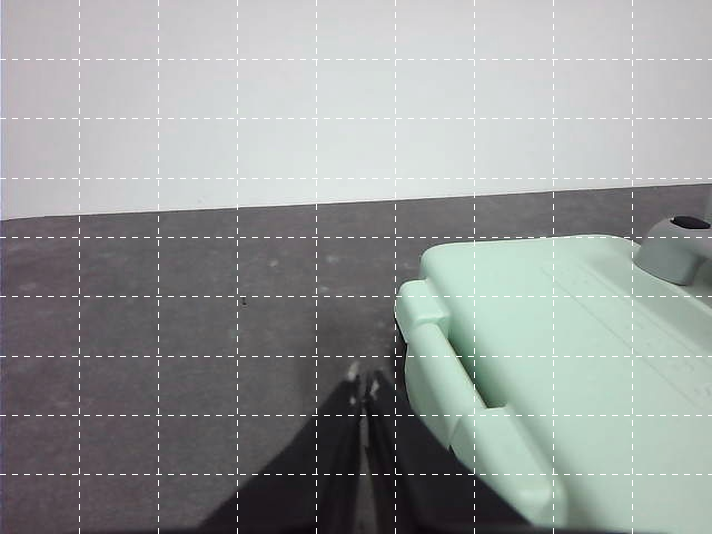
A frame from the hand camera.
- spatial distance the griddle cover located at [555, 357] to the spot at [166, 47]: 0.590 metres.
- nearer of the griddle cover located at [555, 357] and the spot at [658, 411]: The spot at [658, 411].
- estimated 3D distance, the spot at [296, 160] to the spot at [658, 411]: 0.580 metres.
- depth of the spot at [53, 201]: 0.668 metres.
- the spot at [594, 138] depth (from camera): 0.770 metres.
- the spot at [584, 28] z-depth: 0.698 metres.
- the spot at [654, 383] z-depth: 0.221 metres.
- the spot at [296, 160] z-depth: 0.703 metres.
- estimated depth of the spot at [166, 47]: 0.617 metres.
